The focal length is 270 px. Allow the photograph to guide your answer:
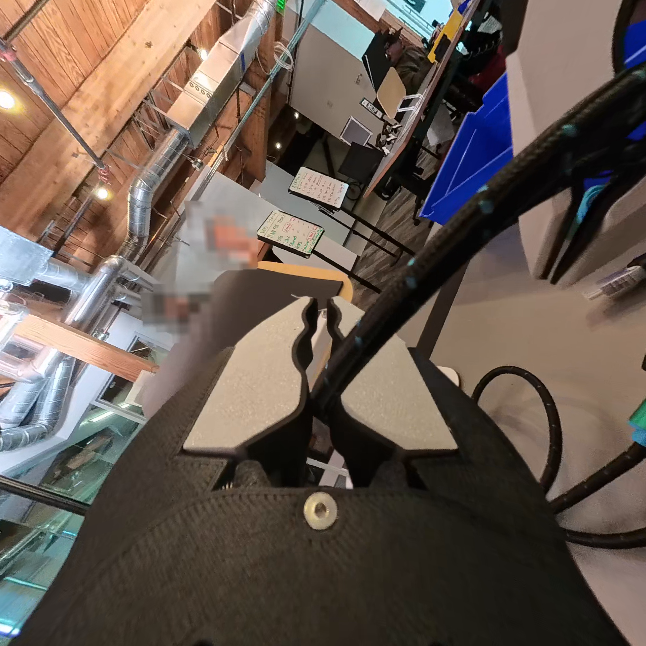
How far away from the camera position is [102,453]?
4356 mm

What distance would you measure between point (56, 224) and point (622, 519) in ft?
14.20

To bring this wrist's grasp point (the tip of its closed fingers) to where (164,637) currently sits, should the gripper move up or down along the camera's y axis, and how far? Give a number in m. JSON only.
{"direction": "down", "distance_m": 0.053}

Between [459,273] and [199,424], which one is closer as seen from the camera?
[199,424]

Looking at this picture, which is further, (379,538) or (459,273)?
(459,273)

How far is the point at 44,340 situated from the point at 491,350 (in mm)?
3112

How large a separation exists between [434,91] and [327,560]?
2923 millimetres

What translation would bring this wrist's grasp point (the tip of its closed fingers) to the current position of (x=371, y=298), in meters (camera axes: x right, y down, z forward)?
(0.597, -0.291, 3.209)

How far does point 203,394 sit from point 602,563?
0.24m

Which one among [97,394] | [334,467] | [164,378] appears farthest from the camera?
[97,394]

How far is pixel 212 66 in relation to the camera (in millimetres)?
2989

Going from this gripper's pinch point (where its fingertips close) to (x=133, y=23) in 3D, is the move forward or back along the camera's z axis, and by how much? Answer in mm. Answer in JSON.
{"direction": "forward", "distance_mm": 2470}

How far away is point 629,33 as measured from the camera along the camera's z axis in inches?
11.64

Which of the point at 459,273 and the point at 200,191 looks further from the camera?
the point at 200,191

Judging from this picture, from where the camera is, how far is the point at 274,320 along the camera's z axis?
108 millimetres

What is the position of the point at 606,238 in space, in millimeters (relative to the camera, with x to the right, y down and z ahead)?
(76, -23, 73)

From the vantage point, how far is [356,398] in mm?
75

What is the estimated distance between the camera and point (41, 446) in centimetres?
293.6

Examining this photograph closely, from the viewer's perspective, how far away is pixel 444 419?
0.07m

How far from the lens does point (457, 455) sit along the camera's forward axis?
62 millimetres

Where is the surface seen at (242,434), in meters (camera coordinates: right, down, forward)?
(-0.020, 0.027, 0.066)

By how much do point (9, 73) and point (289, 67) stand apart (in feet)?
12.91

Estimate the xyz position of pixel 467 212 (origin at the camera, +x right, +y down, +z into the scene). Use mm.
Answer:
(22, -17, 42)

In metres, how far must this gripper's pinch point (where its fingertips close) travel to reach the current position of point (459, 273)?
0.38

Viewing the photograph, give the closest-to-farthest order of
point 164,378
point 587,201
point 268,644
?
point 268,644 → point 587,201 → point 164,378

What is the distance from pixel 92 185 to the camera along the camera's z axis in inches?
119.75

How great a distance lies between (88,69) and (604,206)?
3.97 metres
